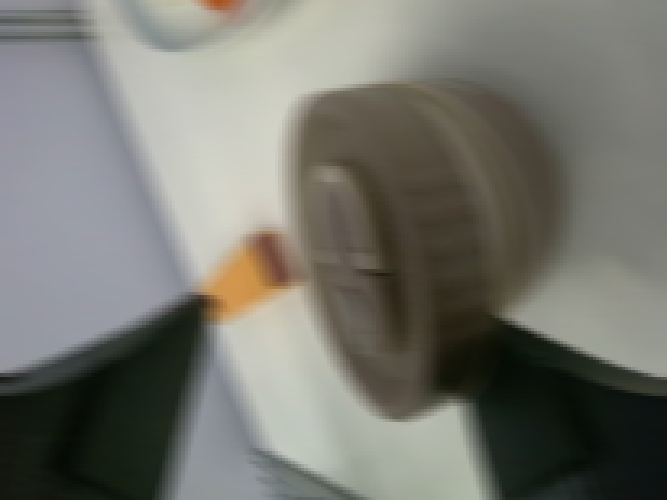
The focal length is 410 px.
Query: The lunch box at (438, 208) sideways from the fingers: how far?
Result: Close to 2.6 cm right.
